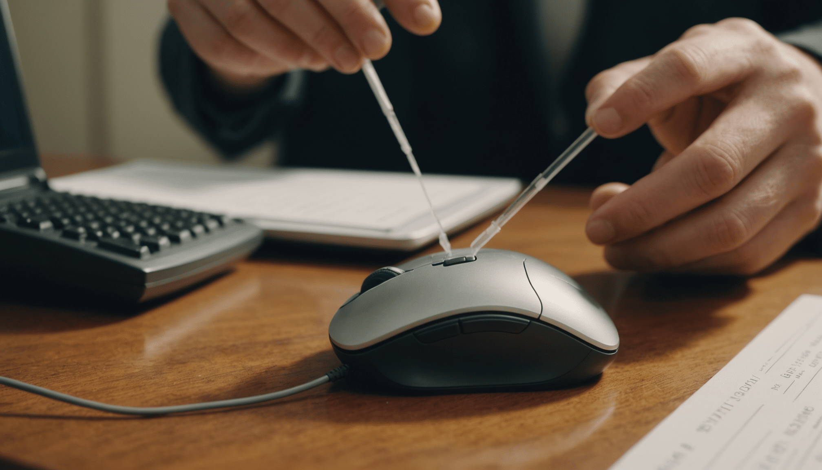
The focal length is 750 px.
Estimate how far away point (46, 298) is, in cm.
34.1
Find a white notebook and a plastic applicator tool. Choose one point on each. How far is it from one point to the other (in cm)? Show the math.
White notebook: at (306, 200), depth ≈ 46.2 cm
Plastic applicator tool: at (402, 142), depth ≈ 34.4 cm
Difference in the image plane ≈ 6.4 cm
Depth difference = 46.2 - 34.4 = 11.8 cm
Straight-line distance = sqrt(difference in the image plane^2 + depth difference^2) = sqrt(6.4^2 + 11.8^2) = 13.4 cm
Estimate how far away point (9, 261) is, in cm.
32.9
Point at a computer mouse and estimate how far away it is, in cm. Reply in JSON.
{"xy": [472, 325], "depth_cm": 25.2}
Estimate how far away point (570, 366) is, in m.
0.26
